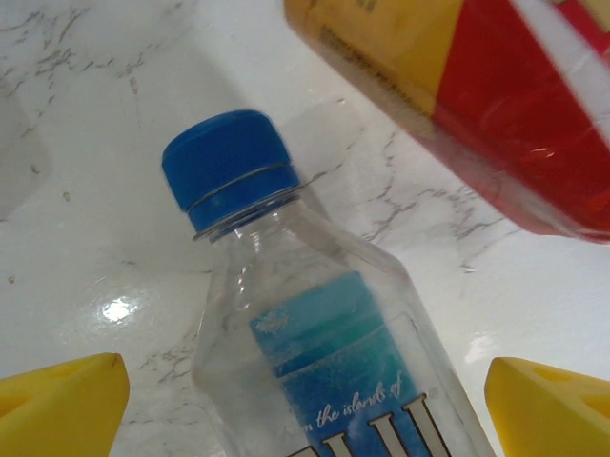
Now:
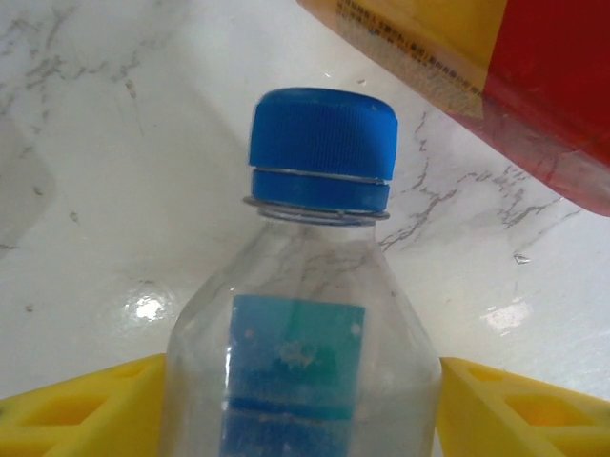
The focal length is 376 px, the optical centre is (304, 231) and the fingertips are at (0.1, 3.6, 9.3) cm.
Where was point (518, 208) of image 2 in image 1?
[468, 224]
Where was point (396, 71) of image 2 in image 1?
[368, 94]
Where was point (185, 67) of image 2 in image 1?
[185, 71]
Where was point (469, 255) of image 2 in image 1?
[423, 261]
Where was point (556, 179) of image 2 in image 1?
[501, 200]
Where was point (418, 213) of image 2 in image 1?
[381, 220]
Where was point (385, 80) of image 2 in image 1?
[359, 101]
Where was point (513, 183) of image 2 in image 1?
[464, 201]
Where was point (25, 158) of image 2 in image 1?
[26, 138]
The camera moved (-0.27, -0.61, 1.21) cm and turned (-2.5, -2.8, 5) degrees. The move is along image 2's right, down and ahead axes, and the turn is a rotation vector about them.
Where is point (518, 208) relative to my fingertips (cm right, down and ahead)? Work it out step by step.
Same point in image 1: (468, 224)
Lens distortion: small
Without the rotation = (468, 224) rotated by (2.5, 2.8, -5) degrees = (489, 192)
Disparity in x = 489 − 518 = -29 px
Pixels from centre = 489 − 304 = 185 px
Depth = (focal length × move right − pixels from centre × move ahead) ÷ disparity = (376 × (-0.27) − 185 × 1.21) ÷ (-29) = (-101.52 − 223.85) ÷ (-29) = -325.37 ÷ (-29) = 11.2 cm
Right of the camera = (x − centre x) × depth ÷ focal length = (518 − 304) × 11.2 ÷ 376 = 6.4 cm
Down from the camera = (y − centre y) × depth ÷ focal length = (208 − 231) × 11.2 ÷ 376 = -0.7 cm
From the fingertips = (right, down, depth) − fingertips = (6.4, -0.7, 11.2) − (0.1, 3.6, 9.3) = (6.3, -4.3, 1.9) cm
Between the fingers? no
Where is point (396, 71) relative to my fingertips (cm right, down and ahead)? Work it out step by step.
Same point in image 1: (368, 94)
Lens distortion: small
Without the rotation = (368, 94) rotated by (2.5, 2.8, -5) degrees = (375, 68)
Disparity in x = 375 − 396 = -21 px
Pixels from centre = 375 − 304 = 71 px
Depth = (focal length × move right − pixels from centre × move ahead) ÷ disparity = (376 × (-0.27) − 71 × 1.21) ÷ (-21) = (-101.52 − 85.91) ÷ (-21) = -187.43 ÷ (-21) = 8.9 cm
Right of the camera = (x − centre x) × depth ÷ focal length = (396 − 304) × 8.9 ÷ 376 = 2.2 cm
Down from the camera = (y − centre y) × depth ÷ focal length = (71 − 231) × 8.9 ÷ 376 = -3.8 cm
From the fingertips = (right, down, depth) − fingertips = (2.2, -3.8, 8.9) − (0.1, 3.6, 9.3) = (2.1, -7.4, -0.4) cm
Between the fingers? no
